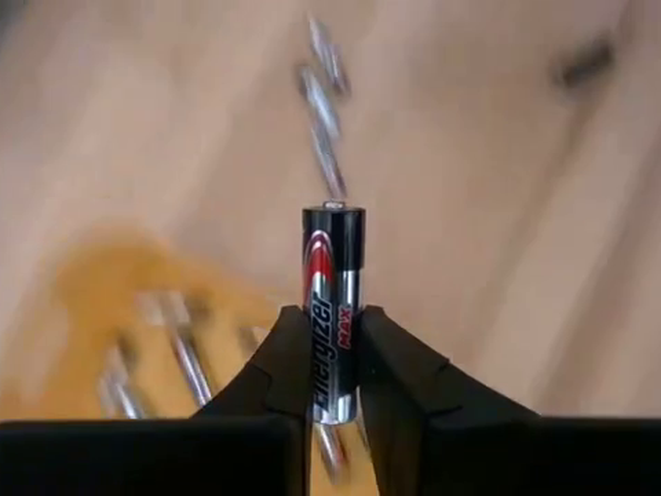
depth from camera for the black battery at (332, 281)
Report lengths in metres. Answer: Its depth is about 0.096 metres.
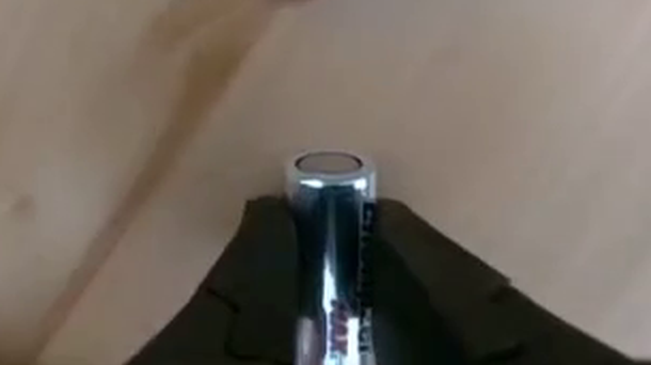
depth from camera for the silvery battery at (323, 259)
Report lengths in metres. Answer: Its depth is about 0.097 metres.
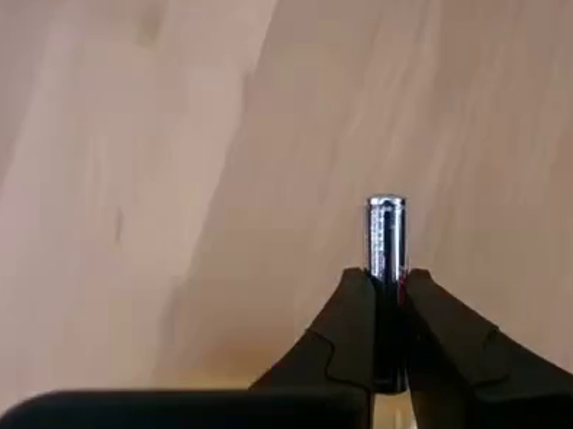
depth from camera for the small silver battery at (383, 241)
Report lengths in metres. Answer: Its depth is about 0.096 metres.
